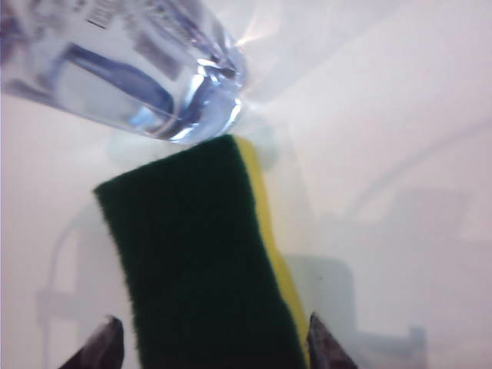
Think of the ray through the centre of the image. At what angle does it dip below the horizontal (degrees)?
71
